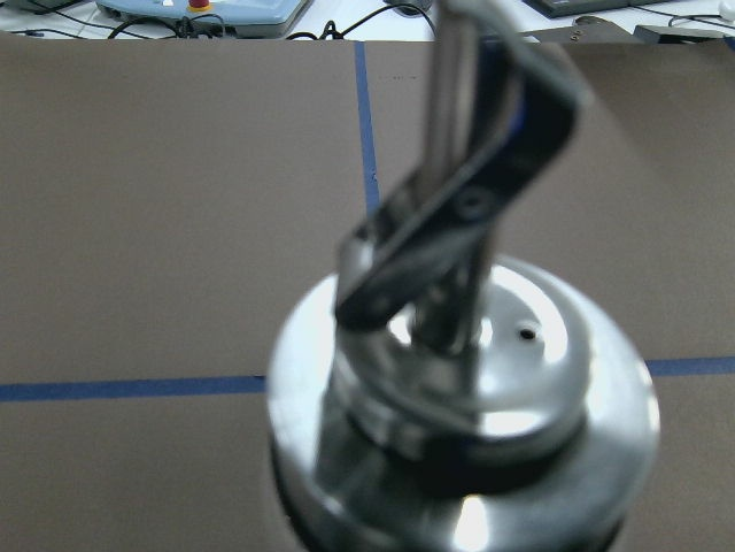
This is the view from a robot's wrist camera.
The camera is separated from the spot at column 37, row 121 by 0.426 meters.
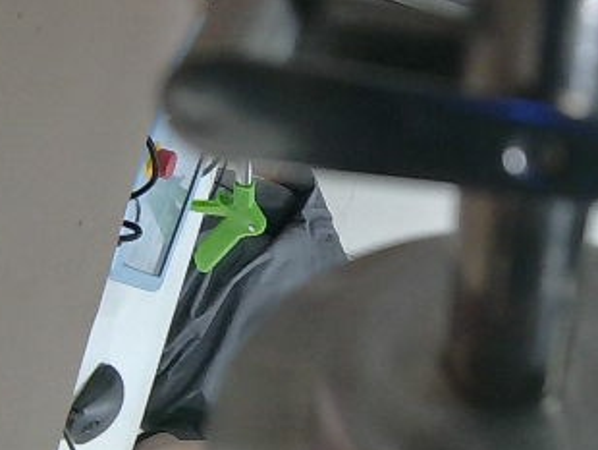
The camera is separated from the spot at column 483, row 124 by 0.106 meters.
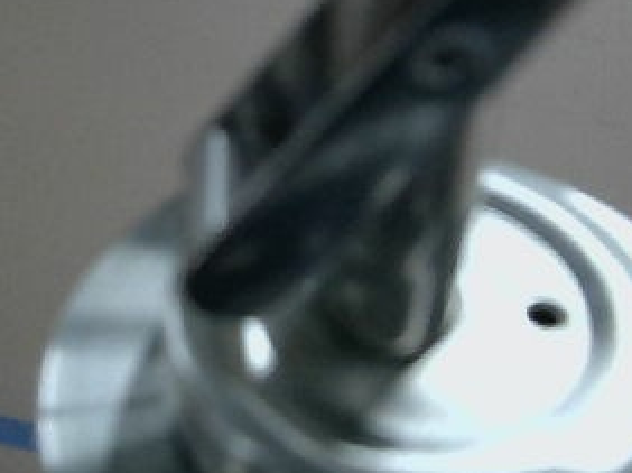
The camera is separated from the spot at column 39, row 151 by 0.418 meters.
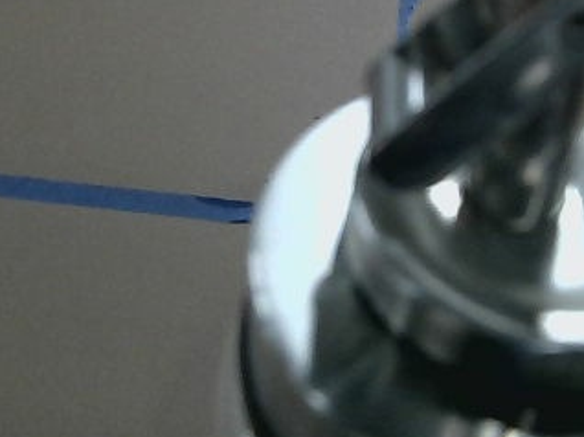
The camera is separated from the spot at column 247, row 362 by 0.138 meters.
